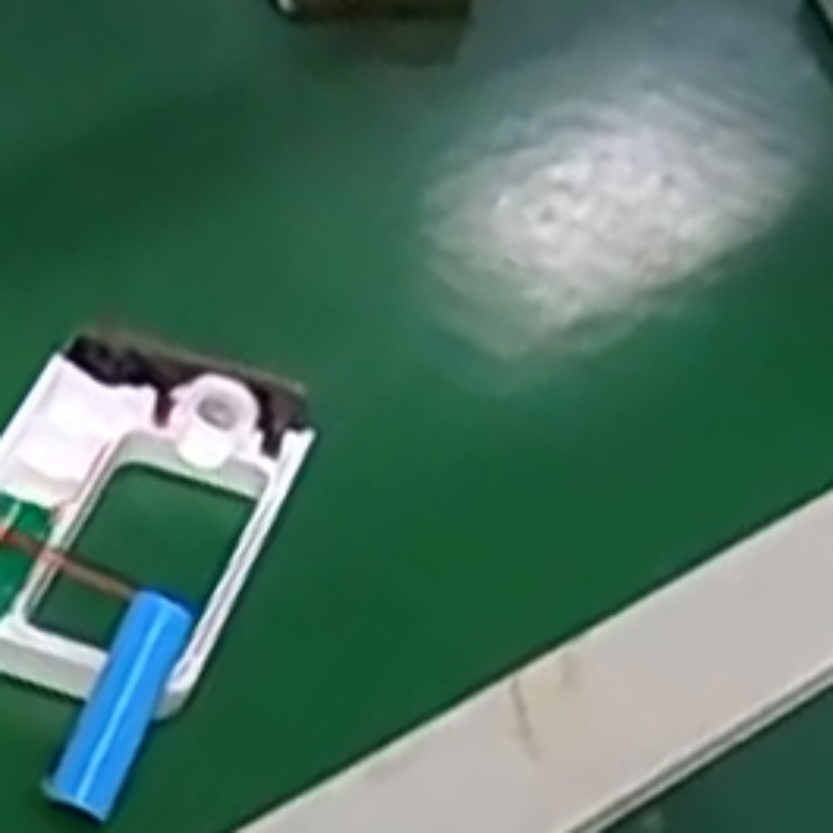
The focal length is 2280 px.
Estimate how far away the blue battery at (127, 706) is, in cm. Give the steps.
Edges: (171, 598), (71, 814)
Real size ≈ 5.0 cm
Size in the image = √((171 - 71)² + (814 - 598)²) = 238 px
Depth = focal length · real size / size in the image = 2280 · 5.0 / 238 = 47.9 cm
